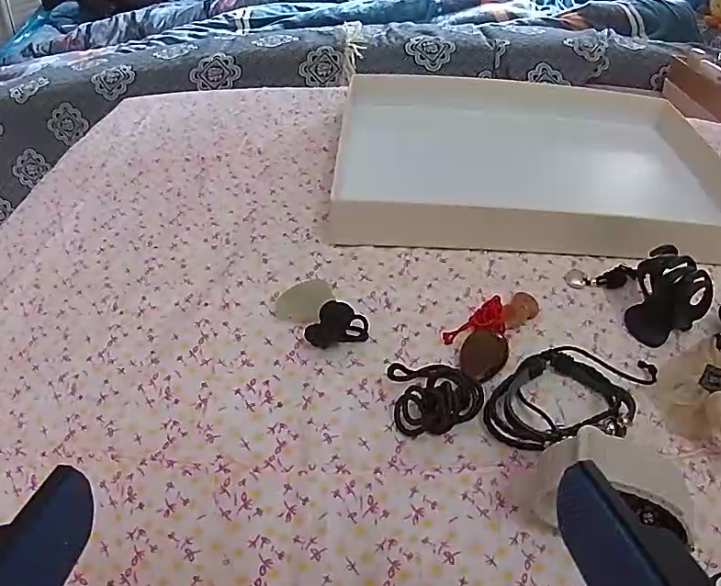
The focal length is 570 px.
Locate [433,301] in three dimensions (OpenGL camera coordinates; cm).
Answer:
(4.2, -0.5, -32.6)

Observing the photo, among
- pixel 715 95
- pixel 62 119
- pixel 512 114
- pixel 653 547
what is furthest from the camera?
pixel 62 119

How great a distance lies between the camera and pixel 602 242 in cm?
35.1

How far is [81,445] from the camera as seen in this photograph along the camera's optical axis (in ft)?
0.808

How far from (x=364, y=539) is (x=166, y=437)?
0.106 metres

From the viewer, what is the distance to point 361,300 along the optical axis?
0.327 meters

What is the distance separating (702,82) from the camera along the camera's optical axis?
2.419 feet

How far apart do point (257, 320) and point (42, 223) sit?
228 millimetres

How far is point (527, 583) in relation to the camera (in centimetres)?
19.7

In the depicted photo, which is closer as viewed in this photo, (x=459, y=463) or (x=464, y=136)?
(x=459, y=463)

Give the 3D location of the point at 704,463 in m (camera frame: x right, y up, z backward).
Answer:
(0.171, -0.081, -0.234)

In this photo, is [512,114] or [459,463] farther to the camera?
[512,114]

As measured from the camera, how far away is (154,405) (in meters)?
0.268

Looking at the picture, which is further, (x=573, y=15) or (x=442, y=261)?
(x=573, y=15)

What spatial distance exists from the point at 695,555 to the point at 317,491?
17.3 centimetres

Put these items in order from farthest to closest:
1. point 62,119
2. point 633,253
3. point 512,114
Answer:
point 62,119 > point 512,114 > point 633,253

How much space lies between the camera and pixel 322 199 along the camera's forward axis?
414 mm

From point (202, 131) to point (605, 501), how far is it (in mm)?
505

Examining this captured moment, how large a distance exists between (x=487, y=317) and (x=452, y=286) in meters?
0.042

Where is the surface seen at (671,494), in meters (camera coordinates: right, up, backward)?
(0.120, -0.075, -0.183)

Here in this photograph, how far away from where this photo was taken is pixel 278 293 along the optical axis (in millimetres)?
331

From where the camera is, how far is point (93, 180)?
1.483 ft

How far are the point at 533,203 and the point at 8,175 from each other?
93.8cm
